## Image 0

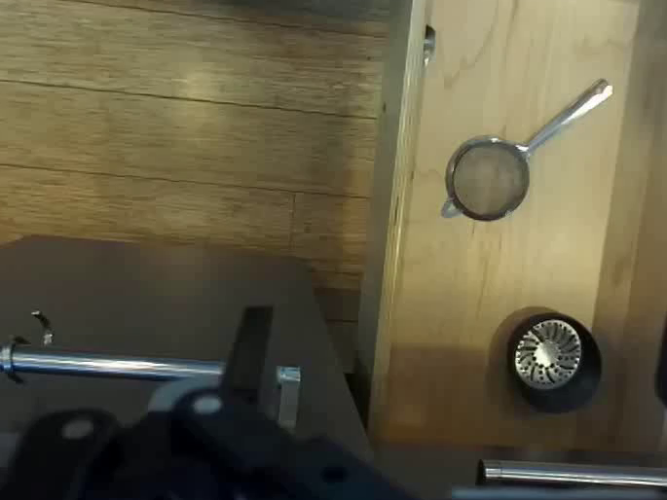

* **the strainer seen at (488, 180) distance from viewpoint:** 25.3 inches.
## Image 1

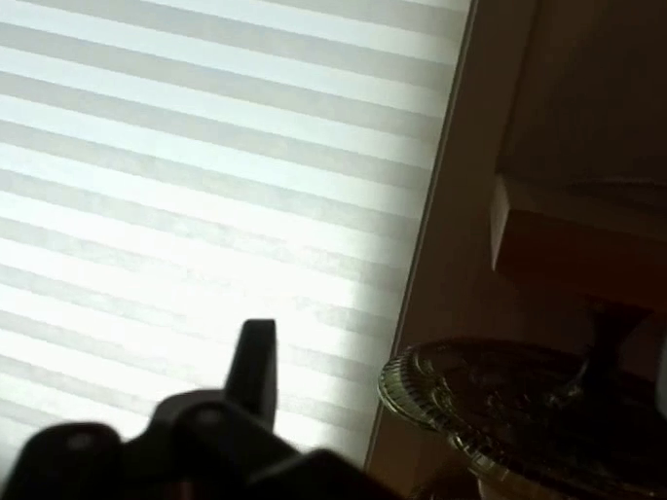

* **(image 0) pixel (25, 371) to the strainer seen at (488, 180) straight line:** 16.4 inches.
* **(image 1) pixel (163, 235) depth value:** 32.8 inches.
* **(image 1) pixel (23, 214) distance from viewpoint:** 34.3 inches.
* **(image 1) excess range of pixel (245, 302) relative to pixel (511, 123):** 5.3 inches.
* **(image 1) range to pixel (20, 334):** 35.4 inches.
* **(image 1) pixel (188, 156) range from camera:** 32.0 inches.
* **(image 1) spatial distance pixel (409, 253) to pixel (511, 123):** 6.9 inches.
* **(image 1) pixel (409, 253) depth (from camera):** 30.5 inches.
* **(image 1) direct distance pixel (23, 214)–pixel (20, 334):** 6.0 inches.
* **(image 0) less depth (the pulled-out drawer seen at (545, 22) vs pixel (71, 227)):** The pulled-out drawer seen at (545, 22).
